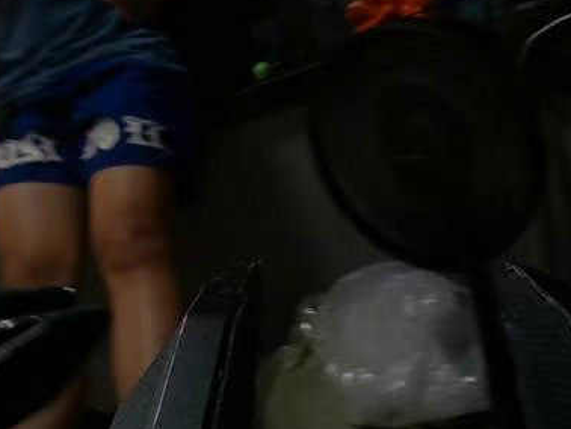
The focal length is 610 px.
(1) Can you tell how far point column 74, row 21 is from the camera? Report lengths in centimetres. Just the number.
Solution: 106.9
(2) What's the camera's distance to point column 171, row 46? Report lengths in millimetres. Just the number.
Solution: 1088
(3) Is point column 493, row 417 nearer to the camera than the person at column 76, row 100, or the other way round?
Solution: point column 493, row 417
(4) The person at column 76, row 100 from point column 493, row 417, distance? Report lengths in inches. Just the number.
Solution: 31.7
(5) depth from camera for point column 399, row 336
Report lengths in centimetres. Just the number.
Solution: 80.7
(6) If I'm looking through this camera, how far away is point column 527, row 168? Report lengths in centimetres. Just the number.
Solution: 70.7
